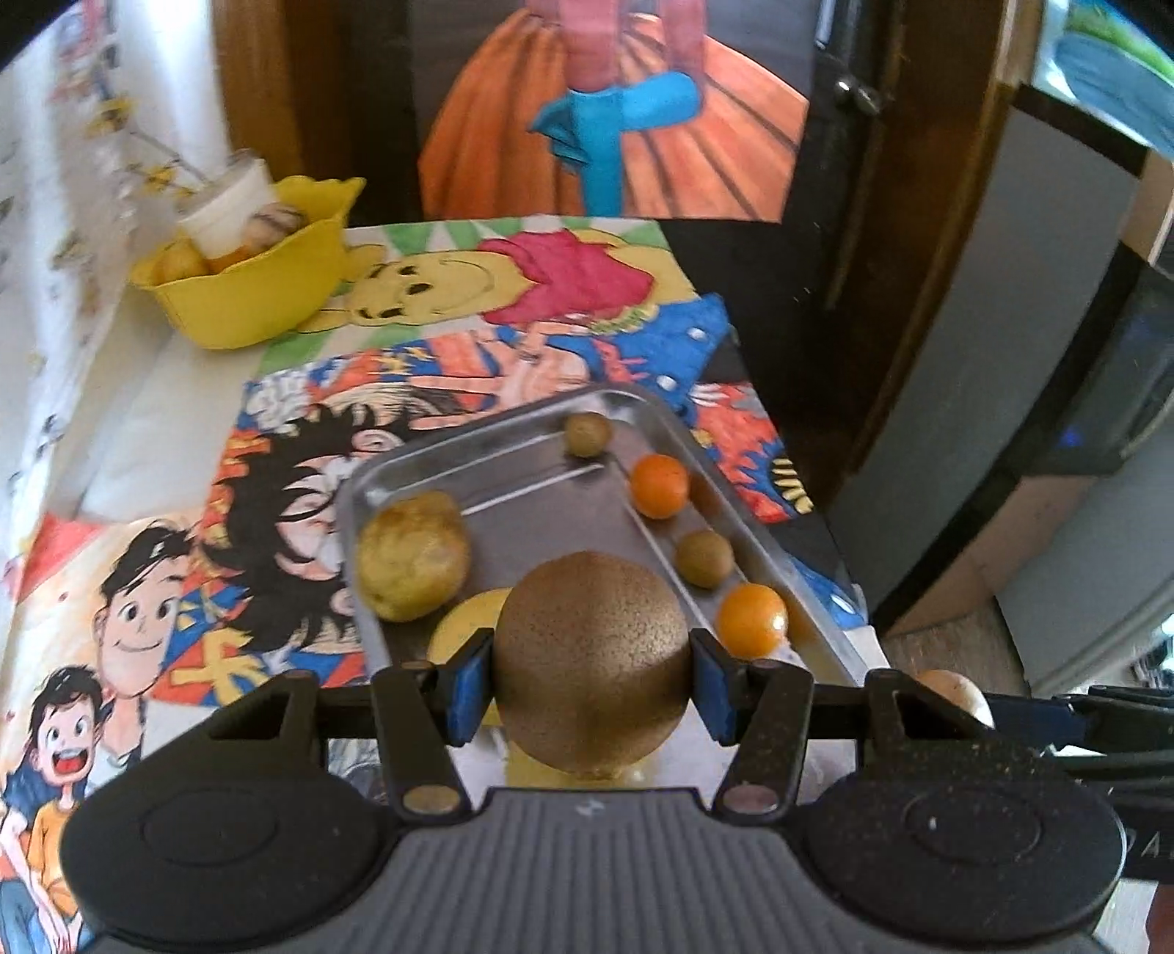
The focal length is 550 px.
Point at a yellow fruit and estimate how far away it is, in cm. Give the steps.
Position in the image: (413, 555)
Endpoints: (394, 503), (430, 612)
Size in the image = sqrt((430 - 394)^2 + (612 - 503)^2) = 115 px
Actual size: about 5.0 cm
Depth = focal length * actual size / size in the image = 550 * 5.0 / 115 = 23.9 cm
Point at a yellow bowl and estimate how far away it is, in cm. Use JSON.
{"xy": [271, 293], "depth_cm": 34.4}
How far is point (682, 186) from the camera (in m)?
0.738
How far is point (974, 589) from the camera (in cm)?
81.8
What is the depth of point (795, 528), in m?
0.291
